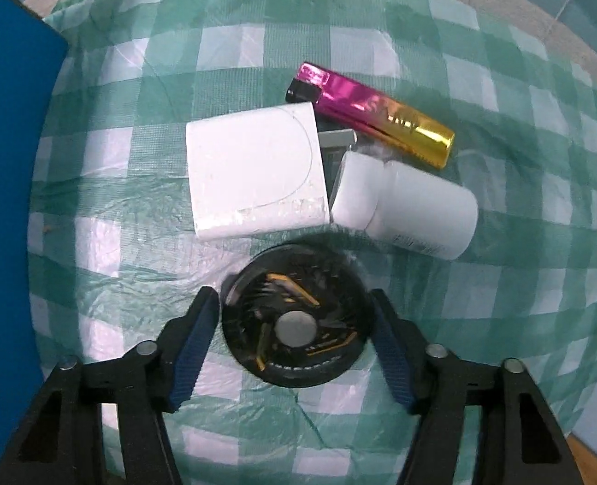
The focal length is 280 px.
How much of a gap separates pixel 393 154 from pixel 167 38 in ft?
0.46

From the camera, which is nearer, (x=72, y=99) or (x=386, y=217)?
(x=386, y=217)

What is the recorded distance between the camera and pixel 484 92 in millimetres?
120

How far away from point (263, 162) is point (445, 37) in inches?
5.30

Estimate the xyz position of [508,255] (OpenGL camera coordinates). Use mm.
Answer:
(118, -10, -128)

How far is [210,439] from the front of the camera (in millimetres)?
139

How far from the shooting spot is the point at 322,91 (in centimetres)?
11.2

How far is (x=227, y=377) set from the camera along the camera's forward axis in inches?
5.30

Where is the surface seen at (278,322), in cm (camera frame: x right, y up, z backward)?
(-0.7, -3.0, -10.4)

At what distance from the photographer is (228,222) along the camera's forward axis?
100 millimetres

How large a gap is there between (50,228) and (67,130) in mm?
63

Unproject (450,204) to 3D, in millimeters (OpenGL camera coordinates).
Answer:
(58, 14, -97)

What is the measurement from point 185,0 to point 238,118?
0.11 metres

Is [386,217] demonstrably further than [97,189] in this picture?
No

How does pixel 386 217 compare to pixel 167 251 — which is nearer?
pixel 386 217

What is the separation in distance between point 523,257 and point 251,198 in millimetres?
153

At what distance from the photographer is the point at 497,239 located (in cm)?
12.7

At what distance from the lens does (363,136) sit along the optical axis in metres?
0.12

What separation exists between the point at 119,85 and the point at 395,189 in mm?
156

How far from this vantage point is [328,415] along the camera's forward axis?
0.448ft

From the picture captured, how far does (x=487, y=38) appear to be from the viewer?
0.12 metres
